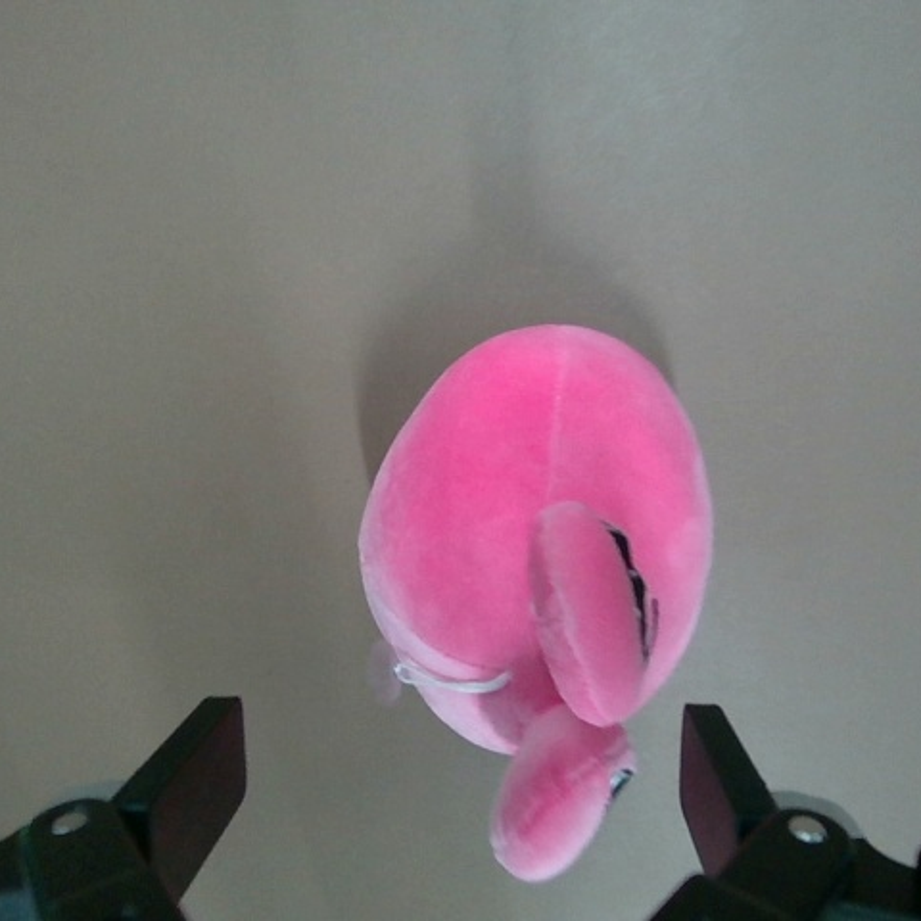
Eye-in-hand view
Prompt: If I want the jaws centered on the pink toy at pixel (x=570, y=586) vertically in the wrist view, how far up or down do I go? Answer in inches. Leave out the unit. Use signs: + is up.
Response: +1.1

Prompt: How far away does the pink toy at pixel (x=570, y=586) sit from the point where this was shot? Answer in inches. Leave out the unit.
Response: 7.9

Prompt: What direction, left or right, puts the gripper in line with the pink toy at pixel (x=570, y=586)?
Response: right

